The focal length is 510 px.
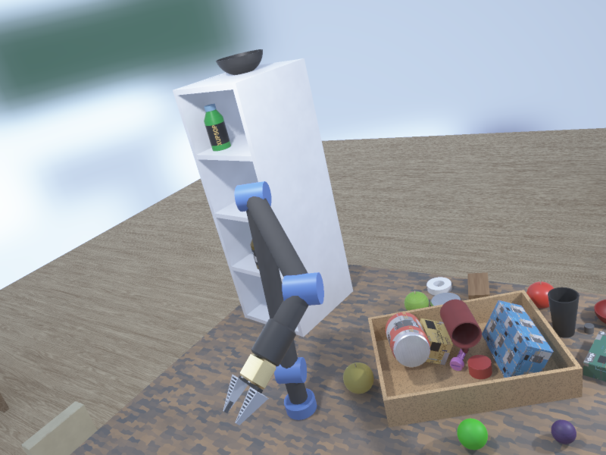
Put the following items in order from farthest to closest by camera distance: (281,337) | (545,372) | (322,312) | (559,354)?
(322,312)
(559,354)
(545,372)
(281,337)

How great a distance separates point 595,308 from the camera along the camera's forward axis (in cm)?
123.1

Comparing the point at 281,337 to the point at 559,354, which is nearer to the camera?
the point at 281,337

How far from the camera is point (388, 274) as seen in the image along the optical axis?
5.386 feet

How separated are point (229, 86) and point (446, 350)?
0.794 meters

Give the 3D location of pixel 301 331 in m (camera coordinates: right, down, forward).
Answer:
(-0.003, 0.293, 1.432)

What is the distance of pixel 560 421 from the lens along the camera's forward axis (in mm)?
954

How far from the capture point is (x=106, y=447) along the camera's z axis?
121.3cm

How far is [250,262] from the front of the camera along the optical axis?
151.1cm

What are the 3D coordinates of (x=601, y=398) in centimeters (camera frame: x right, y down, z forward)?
(60.5, 34.6, 102.9)

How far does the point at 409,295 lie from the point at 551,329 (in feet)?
1.243

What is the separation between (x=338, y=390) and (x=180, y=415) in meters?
0.399

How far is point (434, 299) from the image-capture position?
4.609ft

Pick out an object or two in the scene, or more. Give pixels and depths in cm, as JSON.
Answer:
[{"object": "bottle", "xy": [216, 129], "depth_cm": 133.5}, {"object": "ball", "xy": [563, 431], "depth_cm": 93.6}, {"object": "bolt", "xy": [457, 361], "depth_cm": 117.0}]

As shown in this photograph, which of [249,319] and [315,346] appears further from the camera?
[249,319]

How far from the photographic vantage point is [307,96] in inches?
52.77

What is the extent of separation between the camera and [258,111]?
1.217 meters

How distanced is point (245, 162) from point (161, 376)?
0.654 metres
